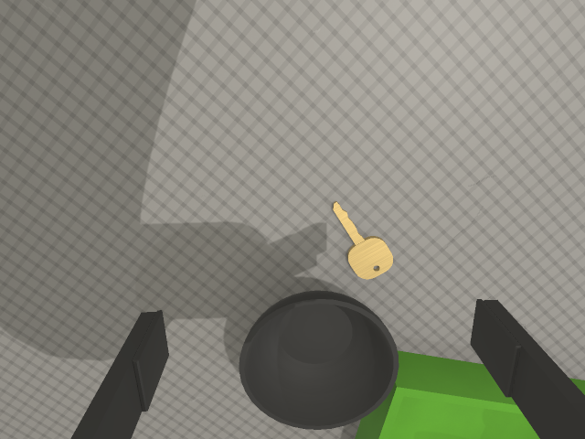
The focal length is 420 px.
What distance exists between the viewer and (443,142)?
23.4cm

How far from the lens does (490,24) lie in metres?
0.214

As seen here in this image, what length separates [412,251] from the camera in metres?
0.258

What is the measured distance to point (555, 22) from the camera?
0.701 ft

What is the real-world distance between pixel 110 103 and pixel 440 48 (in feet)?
0.582

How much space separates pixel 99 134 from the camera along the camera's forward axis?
232 millimetres

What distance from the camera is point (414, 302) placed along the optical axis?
27.0 cm

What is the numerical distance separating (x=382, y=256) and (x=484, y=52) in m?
0.124

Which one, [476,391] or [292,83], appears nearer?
[292,83]

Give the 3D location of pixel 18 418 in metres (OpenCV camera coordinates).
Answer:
(-0.197, 0.143, 0.301)

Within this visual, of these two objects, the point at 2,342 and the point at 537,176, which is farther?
the point at 2,342

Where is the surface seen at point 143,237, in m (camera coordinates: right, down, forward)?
(-0.090, 0.011, 0.253)

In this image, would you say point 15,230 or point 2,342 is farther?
point 2,342

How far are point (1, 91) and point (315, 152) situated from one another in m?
0.172

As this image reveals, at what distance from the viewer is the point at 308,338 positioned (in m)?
0.274

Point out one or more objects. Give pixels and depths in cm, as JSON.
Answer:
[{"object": "key", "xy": [365, 250], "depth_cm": 25.3}, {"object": "bowl", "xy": [318, 360], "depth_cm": 28.0}]

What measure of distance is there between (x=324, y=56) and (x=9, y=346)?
0.273 m

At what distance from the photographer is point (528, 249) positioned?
25.8cm
